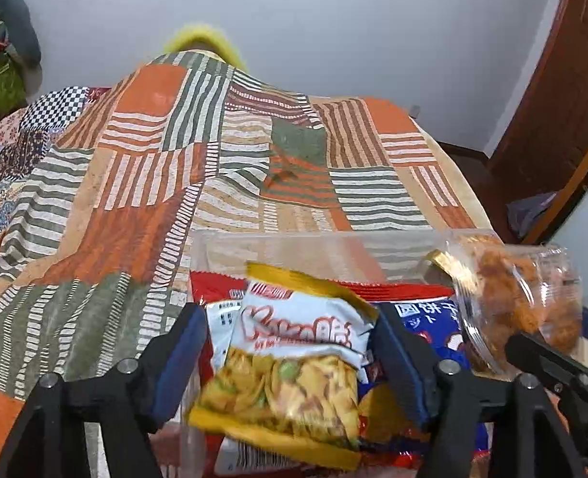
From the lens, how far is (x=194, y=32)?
41.75 inches

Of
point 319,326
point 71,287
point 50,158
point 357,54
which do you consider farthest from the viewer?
point 357,54

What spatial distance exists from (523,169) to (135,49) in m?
2.47

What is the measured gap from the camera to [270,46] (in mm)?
1202

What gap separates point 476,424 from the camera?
0.05 meters

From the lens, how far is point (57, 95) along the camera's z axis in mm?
583

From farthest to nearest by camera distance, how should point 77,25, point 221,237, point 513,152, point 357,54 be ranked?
point 513,152
point 357,54
point 77,25
point 221,237

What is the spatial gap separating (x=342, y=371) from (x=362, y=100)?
0.66 metres

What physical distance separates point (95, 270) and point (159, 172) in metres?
0.22

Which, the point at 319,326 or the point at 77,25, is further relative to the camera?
the point at 77,25

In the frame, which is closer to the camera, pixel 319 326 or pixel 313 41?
pixel 319 326

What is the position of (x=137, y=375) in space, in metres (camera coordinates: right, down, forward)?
(-0.044, 0.039, 0.069)

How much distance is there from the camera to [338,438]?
8.8 cm

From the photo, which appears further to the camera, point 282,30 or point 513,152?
point 513,152

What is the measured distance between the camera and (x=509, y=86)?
1.51m

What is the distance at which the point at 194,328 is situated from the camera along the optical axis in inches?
3.90

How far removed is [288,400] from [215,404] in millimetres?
30

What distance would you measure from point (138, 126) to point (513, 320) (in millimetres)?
560

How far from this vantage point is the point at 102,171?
38.1 cm

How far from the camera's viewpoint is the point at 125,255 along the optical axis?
0.783 ft

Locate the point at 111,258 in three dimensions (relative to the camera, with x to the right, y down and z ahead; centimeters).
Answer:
(-17.1, 2.0, 23.9)

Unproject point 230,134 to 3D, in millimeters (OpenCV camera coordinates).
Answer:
(-101, -166, 443)

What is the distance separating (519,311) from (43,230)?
0.50 meters
